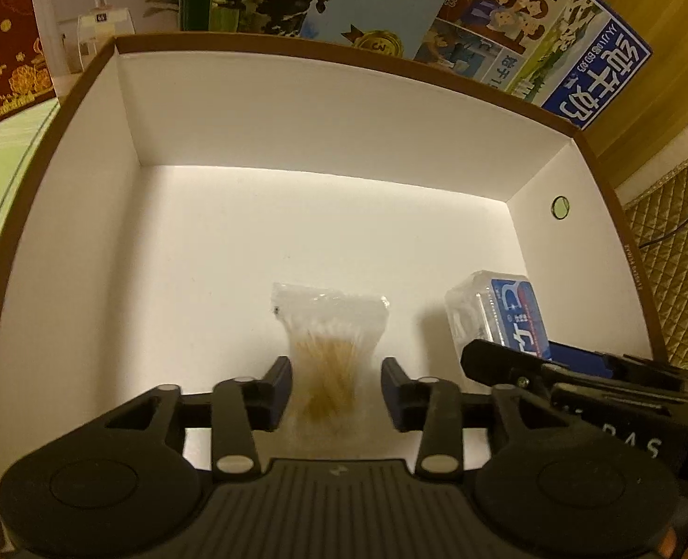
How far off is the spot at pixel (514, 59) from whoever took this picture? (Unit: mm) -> 288
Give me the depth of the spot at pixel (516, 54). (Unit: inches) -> 11
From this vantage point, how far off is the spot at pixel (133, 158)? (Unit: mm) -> 209
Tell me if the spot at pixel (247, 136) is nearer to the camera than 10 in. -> yes
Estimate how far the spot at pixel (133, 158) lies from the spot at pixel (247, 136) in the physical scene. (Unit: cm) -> 9
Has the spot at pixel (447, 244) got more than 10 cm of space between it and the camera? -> yes
